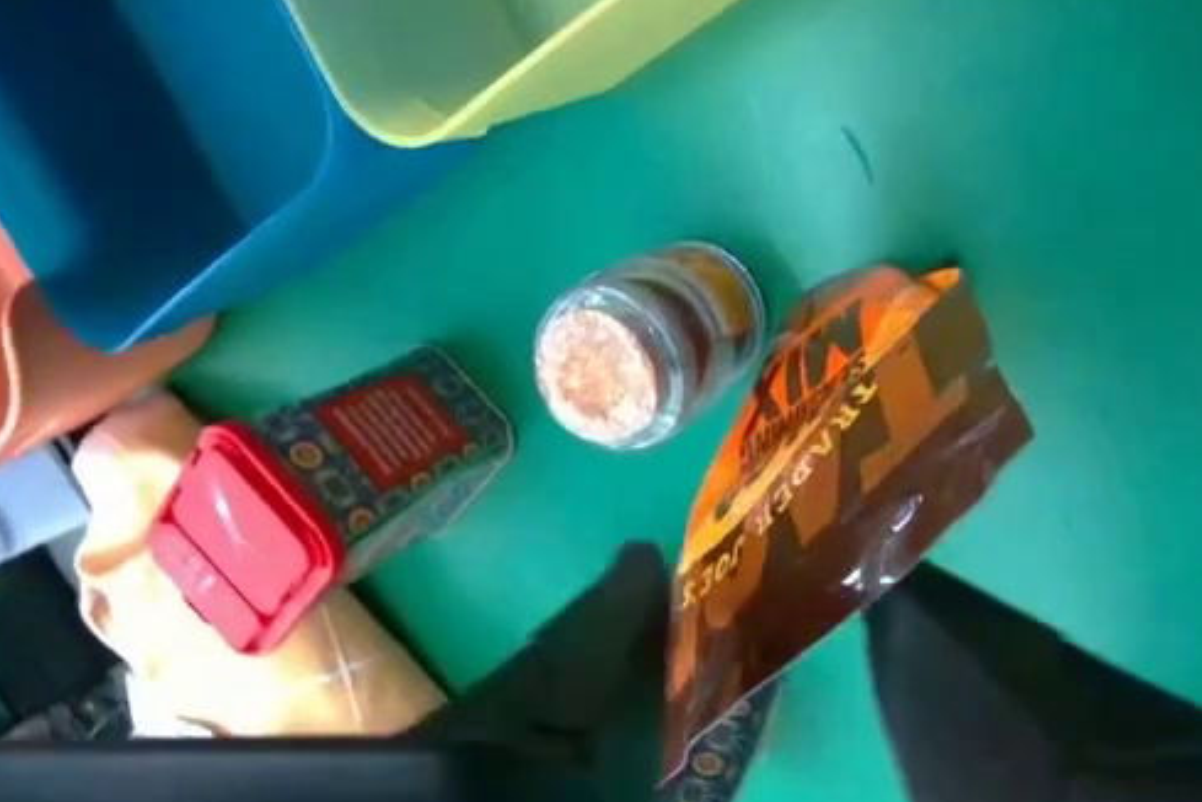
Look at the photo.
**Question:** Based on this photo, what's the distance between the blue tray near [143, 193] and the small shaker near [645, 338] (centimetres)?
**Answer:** approx 19.2 centimetres

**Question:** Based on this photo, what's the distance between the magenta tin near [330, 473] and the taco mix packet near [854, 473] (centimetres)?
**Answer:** approx 16.3 centimetres

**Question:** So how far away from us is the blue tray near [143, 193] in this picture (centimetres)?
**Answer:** Close to 25.1 centimetres.

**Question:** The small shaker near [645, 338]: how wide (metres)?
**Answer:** 0.039 metres or so.

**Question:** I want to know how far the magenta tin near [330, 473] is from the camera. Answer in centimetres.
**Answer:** It's roughly 20.3 centimetres from the lens.

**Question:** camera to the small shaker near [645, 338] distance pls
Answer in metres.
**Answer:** About 0.170 metres from the camera.

